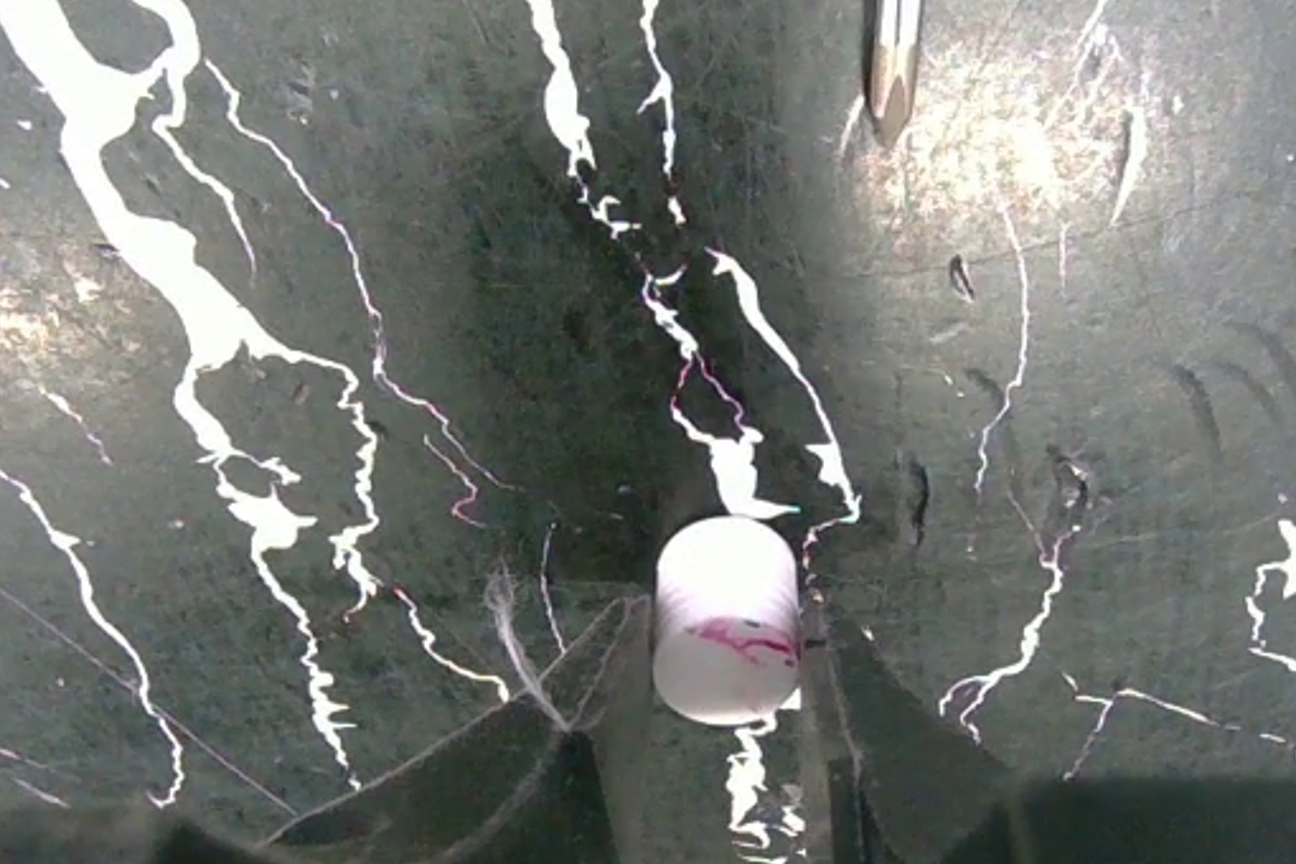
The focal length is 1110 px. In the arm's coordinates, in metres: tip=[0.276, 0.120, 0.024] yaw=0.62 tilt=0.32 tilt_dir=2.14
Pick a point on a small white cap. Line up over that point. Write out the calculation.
Small white cap: at (722, 583)
Going straight down, the gripper lands at: (724, 624)
Error right in the image: about 0.000 m
Error up in the image: about 0.007 m
Image right, in the arm's axes = (cos(yaw), sin(yaw)) = (cos(0.62), sin(0.62)) = (0.814, 0.581)
Image up, in the arm's axes = (-sin(yaw), cos(yaw)) = (-0.581, 0.814)
Move = error right * image right + error up * image up = 0.000 * (0.814, 0.581) + 0.007 * (-0.581, 0.814) = (-0.004, 0.006) m
Target = tip + move = (0.276, 0.120) + (-0.004, 0.006) = (0.272, 0.126) m
Distance to move = sqrt((-0.004)^2 + 0.006^2) = 0.007 m
Already lined up (within 0.02 m)? 0.007 < 0.02, so yes
